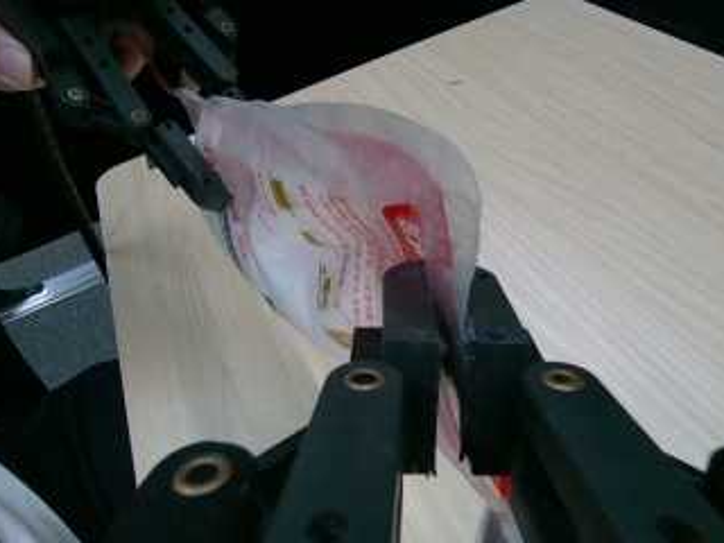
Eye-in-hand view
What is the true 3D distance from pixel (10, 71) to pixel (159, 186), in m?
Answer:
0.301 m
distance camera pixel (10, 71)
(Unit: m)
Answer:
0.200 m
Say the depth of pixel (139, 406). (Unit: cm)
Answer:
33.3 cm
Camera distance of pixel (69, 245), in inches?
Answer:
55.8 in
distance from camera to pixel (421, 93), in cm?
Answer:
51.1 cm
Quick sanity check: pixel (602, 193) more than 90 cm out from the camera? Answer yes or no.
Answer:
no
